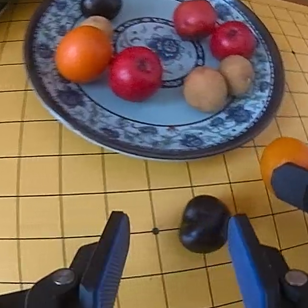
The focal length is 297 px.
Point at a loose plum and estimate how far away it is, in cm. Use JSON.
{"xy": [203, 223], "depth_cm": 13.2}
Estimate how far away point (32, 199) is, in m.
0.138
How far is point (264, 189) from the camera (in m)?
0.172
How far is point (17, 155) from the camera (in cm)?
14.6
